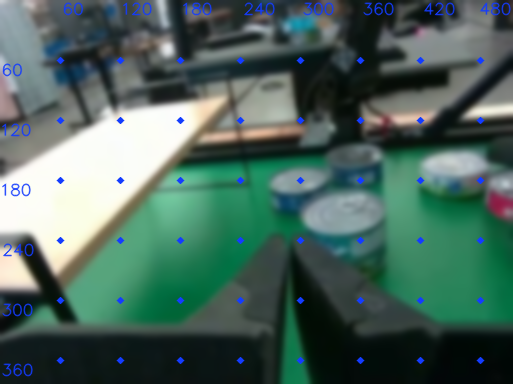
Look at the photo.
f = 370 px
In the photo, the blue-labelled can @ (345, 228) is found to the right of the gripper.
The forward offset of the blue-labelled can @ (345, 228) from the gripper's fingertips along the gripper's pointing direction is 21 cm.
